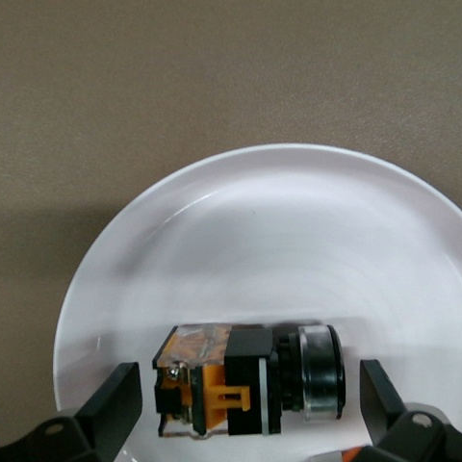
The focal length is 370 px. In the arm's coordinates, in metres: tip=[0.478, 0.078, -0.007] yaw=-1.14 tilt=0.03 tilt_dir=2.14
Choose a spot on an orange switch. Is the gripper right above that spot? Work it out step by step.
Orange switch: pixel (248, 380)
Spot straight below the gripper: (249, 368)
Offset right in the picture ≈ 0.003 m
Offset up in the picture ≈ 0.014 m, ignoring height (the point only appears below the landing spot because of the viewpoint)
Picture right, in the arm's axes = (cos(yaw), sin(yaw)) = (cos(-1.14), sin(-1.14)) = (0.418, -0.909)
Picture up, in the arm's axes = (-sin(yaw), cos(yaw)) = (0.909, 0.418)
Move = offset right * picture right + offset up * picture up = 0.003 * (0.418, -0.909) + 0.014 * (0.909, 0.418) = (0.014, 0.003) m
Target = tip + move = (0.478, 0.078) + (0.014, 0.003) = (0.492, 0.081) m
Distance to move = sqrt(0.014^2 + 0.003^2) = 0.014 m
Lined up (within 0.02 m)? 0.014 < 0.02, so yes
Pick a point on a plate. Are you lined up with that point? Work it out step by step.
Plate: pixel (292, 241)
Spot straight below the gripper: (249, 368)
Offset right in the picture ≈ 0.019 m
Offset up in the picture ≈ 0.057 m
Picture right, in the arm's axes = (cos(yaw), sin(yaw)) = (cos(-1.14), sin(-1.14)) = (0.418, -0.909)
Picture up, in the arm's axes = (-sin(yaw), cos(yaw)) = (0.909, 0.418)
Move = offset right * picture right + offset up * picture up = 0.019 * (0.418, -0.909) + 0.057 * (0.909, 0.418) = (0.060, 0.007) m
Target = tip + move = (0.478, 0.078) + (0.060, 0.007) = (0.538, 0.085) m
Distance to move = sqrt(0.060^2 + 0.007^2) = 0.060 m
Lined up (within 0.02 m)? 0.060 >= 0.02, so no
